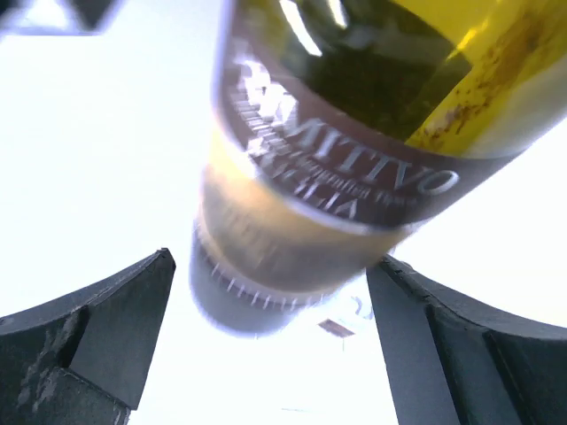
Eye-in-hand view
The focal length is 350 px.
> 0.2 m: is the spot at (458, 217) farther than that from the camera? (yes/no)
yes
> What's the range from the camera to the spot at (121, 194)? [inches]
Close to 24.4 in.
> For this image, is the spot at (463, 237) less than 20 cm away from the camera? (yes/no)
no
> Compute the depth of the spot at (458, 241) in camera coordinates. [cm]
Maybe 34.5 cm.
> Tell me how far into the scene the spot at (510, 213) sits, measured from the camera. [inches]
Its depth is about 11.3 in.
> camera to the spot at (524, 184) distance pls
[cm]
27.8 cm or so.
